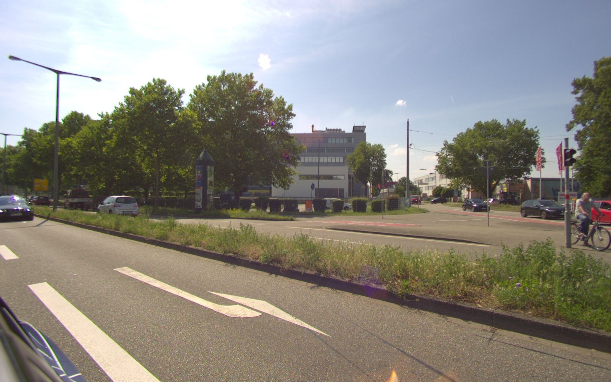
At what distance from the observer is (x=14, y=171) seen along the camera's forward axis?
76889mm

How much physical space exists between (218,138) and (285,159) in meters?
7.82

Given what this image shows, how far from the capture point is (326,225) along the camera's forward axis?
18.4 metres

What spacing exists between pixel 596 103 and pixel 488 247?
51617 mm

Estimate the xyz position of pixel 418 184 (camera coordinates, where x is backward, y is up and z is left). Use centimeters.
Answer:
(-3770, 61, -1403)

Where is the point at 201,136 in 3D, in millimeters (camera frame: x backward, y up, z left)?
(-36817, 5983, 11467)

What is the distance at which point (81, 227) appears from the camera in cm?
1401

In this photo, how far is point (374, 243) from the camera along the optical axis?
1057 centimetres

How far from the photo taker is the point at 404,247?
9700 millimetres

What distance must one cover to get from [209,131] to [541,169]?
6668 centimetres

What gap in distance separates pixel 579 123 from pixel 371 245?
203 feet

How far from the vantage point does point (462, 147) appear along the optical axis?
79.0 meters

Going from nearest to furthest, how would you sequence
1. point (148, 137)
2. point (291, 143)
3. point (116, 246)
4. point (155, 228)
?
point (116, 246)
point (155, 228)
point (148, 137)
point (291, 143)

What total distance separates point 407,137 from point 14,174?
91.3m

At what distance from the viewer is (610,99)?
4493 centimetres

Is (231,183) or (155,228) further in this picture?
(231,183)

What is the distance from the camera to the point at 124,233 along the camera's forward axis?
10853 millimetres

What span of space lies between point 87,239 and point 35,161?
52.3 meters

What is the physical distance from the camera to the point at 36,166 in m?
57.8

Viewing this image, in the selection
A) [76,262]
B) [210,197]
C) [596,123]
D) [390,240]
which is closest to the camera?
[76,262]

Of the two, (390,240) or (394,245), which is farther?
(390,240)

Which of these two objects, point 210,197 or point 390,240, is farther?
point 210,197

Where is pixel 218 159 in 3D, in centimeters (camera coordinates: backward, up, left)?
(-3275, 304, 852)
